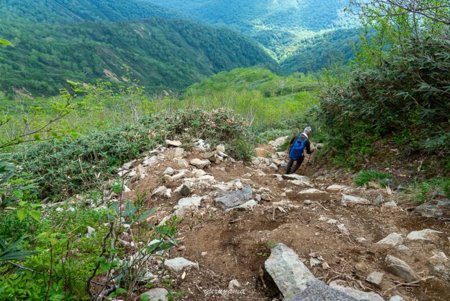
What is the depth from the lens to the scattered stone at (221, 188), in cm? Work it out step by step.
Edge pixels: (211, 187), (229, 187)
Actual size parallel to the image plane ≈ 33.7 cm
Apparent size = 229 - 211 = 18 px
Focal length ≈ 260 px
Distance = focal length * actual size / apparent size = 260 * 33.7 / 18 = 486.8 cm
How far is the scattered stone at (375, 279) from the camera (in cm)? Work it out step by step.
Edge pixels: (367, 275), (381, 282)
Actual size parallel to the image plane ≈ 14.6 cm
Apparent size = sqrt((381 - 367)^2 + (282 - 275)^2) = 16 px
Distance = focal length * actual size / apparent size = 260 * 14.6 / 16 = 237.2 cm
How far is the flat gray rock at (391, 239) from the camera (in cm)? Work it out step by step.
Edge pixels: (377, 244), (401, 234)
Actual size parallel to the image plane ≈ 29.2 cm
Apparent size = sqrt((401 - 377)^2 + (244 - 234)^2) = 26 px
Distance = focal length * actual size / apparent size = 260 * 29.2 / 26 = 292.0 cm
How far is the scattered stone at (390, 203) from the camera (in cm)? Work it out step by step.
Edge pixels: (383, 203), (396, 203)
Actual size parallel to the image plane ≈ 20.2 cm
Apparent size = 396 - 383 = 13 px
Distance = focal length * actual size / apparent size = 260 * 20.2 / 13 = 404.0 cm
